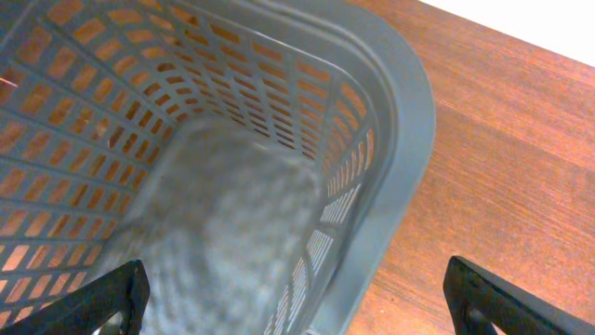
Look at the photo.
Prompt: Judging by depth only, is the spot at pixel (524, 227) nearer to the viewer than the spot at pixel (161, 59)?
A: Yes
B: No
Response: B: No

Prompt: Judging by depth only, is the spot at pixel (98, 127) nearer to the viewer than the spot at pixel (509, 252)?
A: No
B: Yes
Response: B: Yes

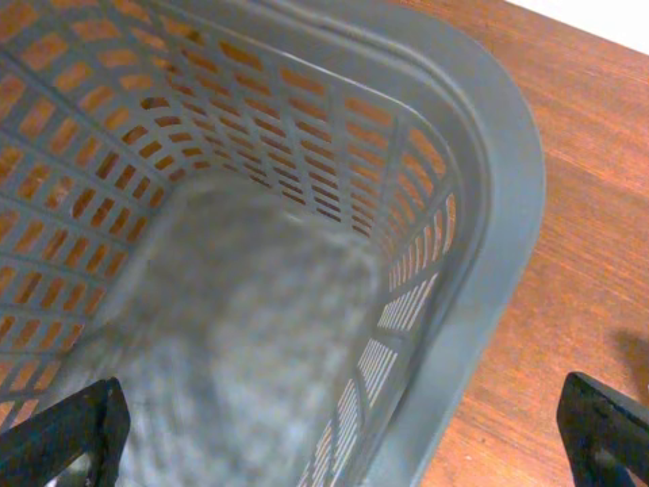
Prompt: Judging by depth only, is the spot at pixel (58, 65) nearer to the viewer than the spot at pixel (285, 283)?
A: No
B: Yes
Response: B: Yes

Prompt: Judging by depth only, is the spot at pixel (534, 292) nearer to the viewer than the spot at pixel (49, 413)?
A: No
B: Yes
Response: A: No

